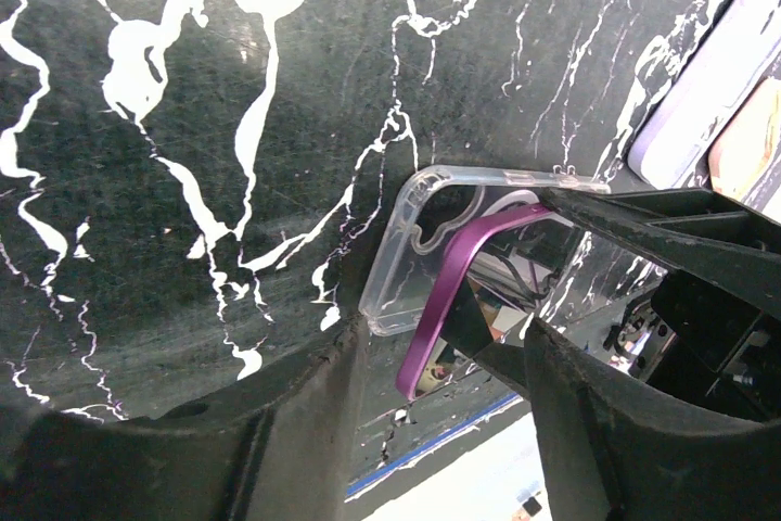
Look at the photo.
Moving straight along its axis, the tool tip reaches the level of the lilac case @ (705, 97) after one hundred seventy-one millimetres.
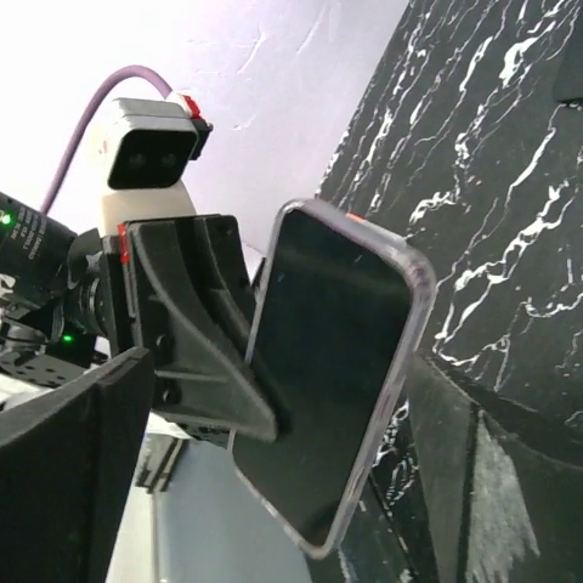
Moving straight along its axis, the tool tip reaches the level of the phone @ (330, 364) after thirty-one millimetres.
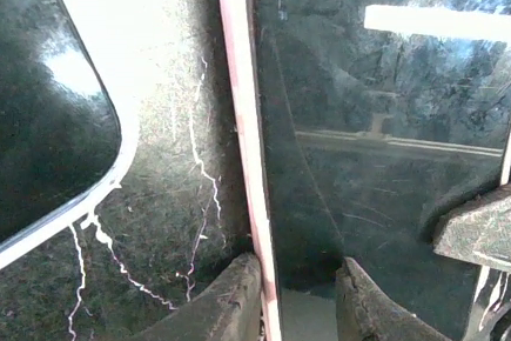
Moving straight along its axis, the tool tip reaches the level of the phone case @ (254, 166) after five millimetres.
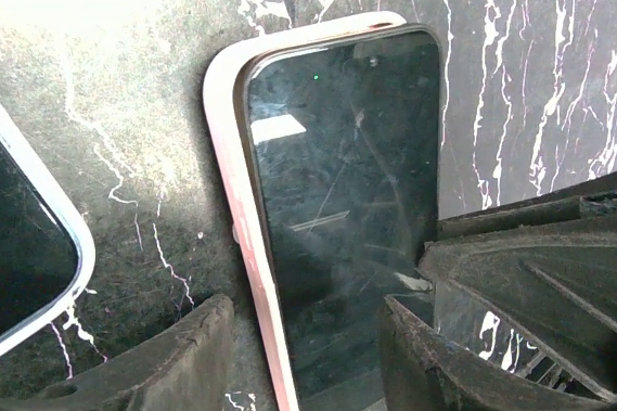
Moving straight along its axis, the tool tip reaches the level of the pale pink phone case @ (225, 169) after sixteen millimetres.
